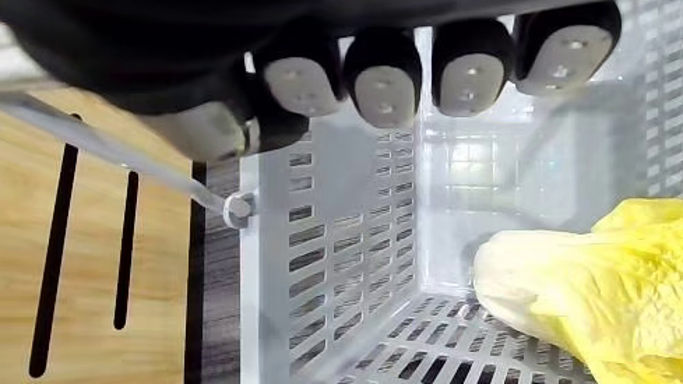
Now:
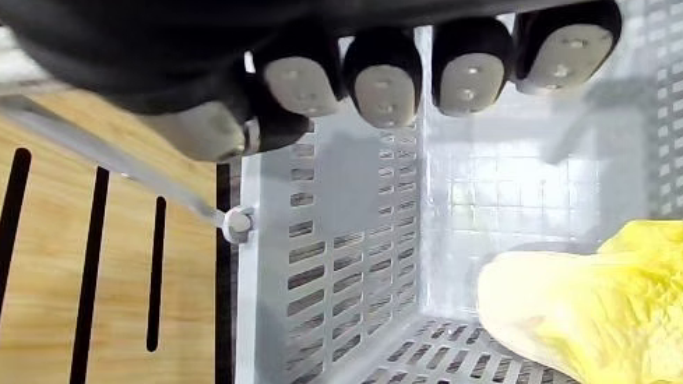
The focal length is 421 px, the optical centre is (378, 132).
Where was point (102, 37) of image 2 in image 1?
on the gripper
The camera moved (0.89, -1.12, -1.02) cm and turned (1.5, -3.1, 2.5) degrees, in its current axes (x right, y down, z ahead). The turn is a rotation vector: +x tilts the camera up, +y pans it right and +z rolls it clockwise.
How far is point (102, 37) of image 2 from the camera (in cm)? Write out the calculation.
In image 1: it moves with the camera, so can't triangulate
Estimated depth ≈ 5.7 cm
